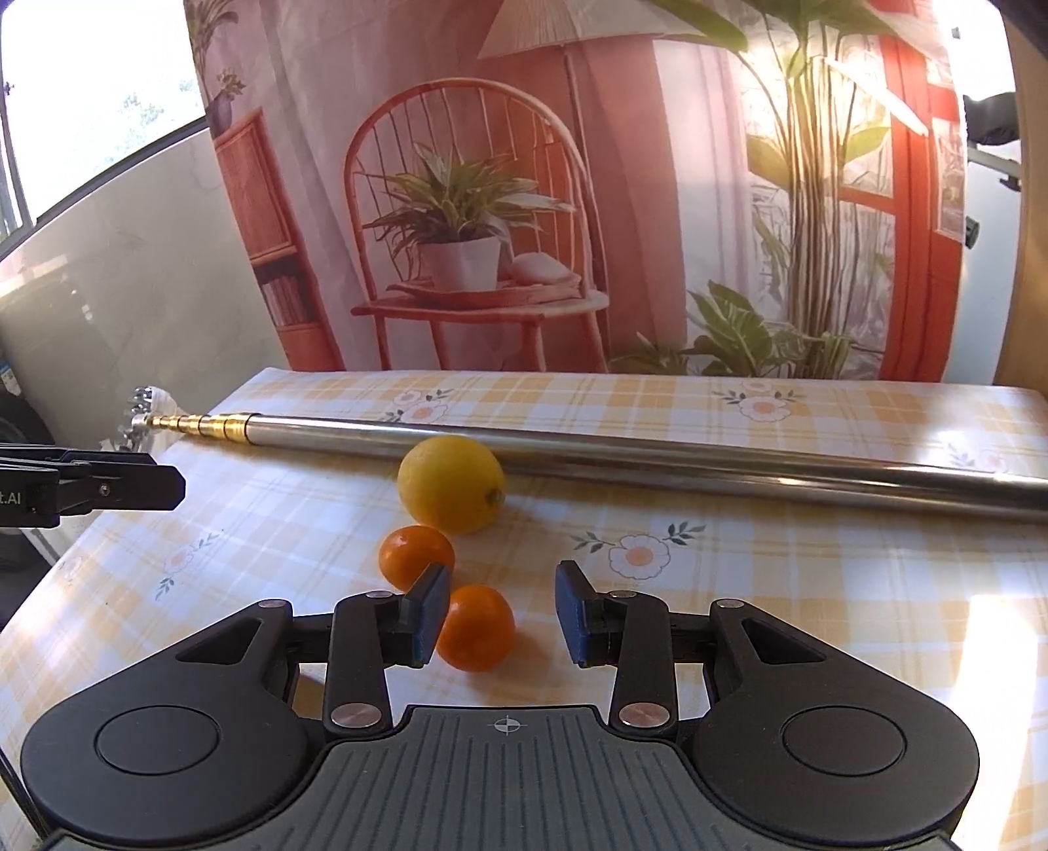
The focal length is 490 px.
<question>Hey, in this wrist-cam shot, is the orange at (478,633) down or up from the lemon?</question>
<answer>down</answer>
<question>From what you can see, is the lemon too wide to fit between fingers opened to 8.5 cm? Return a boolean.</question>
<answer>false</answer>
